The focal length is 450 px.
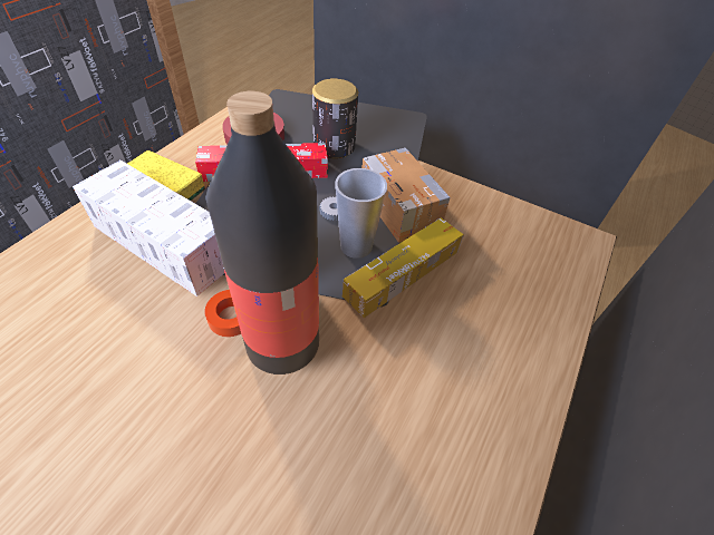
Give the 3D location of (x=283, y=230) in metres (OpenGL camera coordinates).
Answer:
(-0.056, 0.028, -0.340)

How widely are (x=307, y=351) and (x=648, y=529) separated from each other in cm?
34.2

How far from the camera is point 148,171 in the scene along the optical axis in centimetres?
67.9

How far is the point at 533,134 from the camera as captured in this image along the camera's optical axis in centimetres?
92.2

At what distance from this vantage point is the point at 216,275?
586 millimetres

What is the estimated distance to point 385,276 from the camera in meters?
0.561

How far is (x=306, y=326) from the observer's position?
459mm

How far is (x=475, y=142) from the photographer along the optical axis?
100.1cm

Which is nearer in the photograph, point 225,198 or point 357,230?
point 225,198

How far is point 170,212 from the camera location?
0.562 m

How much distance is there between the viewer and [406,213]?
61.1 cm

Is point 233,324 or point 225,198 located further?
point 233,324

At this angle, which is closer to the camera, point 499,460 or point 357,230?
point 499,460

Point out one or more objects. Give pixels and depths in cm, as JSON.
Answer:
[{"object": "bottle", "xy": [267, 237], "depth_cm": 34.0}, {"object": "box", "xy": [407, 193], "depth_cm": 62.8}, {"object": "can", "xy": [335, 116], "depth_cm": 70.8}]

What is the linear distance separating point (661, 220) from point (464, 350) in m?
2.076

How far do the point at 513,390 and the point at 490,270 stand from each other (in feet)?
0.593

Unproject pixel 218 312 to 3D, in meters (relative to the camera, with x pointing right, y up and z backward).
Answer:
(-0.171, -0.056, -0.552)

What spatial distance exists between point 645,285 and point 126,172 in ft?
2.457
